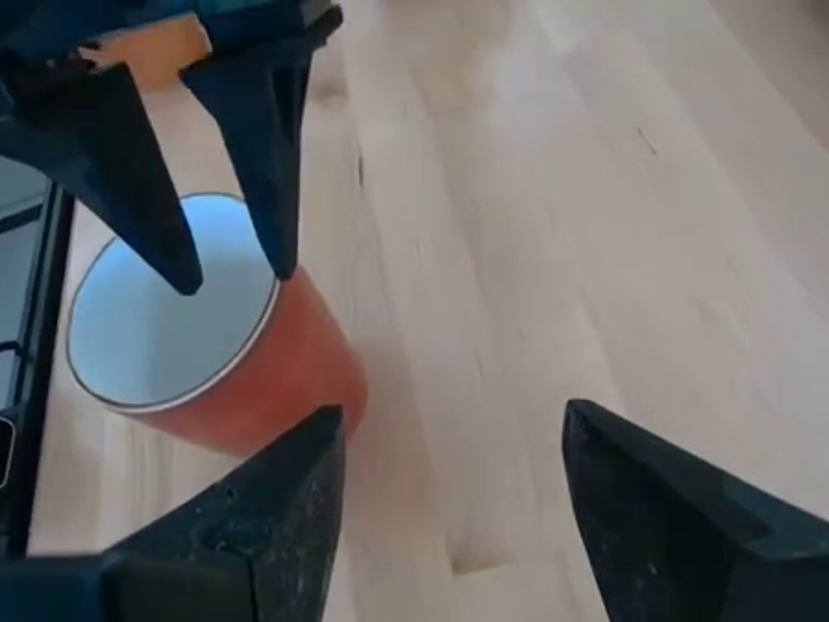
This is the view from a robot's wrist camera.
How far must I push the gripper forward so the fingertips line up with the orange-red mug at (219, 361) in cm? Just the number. 9.4
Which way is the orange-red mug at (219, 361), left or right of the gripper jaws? left
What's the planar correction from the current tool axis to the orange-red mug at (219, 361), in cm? left: 7.3, down: 2.5
